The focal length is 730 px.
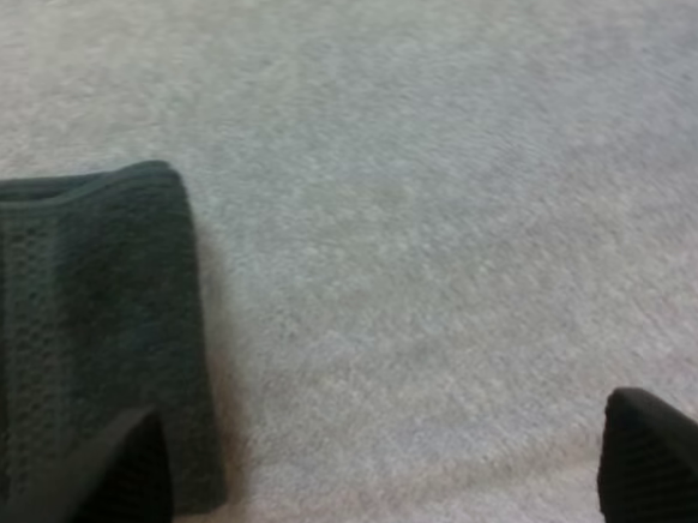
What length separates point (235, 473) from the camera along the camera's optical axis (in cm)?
31.7

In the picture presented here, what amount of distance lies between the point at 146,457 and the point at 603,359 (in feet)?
0.959

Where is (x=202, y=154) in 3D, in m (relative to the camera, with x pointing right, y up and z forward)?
(-0.070, 0.051, 0.352)

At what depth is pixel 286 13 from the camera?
14.74 inches

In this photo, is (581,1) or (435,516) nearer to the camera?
(435,516)

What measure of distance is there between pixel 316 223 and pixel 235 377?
3.19 inches

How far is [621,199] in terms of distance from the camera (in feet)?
1.204

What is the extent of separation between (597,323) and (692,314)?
0.048m

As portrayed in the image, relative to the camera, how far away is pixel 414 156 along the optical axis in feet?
1.188

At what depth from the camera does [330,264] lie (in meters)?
0.344

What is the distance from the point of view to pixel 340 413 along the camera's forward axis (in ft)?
1.076

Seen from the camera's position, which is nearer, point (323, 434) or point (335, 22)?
point (323, 434)

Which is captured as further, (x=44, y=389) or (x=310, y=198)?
(x=310, y=198)

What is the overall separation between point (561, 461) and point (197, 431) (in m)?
0.163

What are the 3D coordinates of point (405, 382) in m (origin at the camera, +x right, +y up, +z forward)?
(0.026, -0.055, 0.334)

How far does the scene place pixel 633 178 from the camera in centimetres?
37.1

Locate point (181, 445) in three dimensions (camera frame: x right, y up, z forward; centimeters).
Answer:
(-6.8, -7.5, 29.6)

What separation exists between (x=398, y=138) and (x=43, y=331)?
7.33 inches

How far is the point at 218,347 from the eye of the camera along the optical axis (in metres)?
0.330

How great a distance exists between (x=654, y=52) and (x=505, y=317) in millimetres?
168

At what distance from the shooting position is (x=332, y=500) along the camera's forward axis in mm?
318
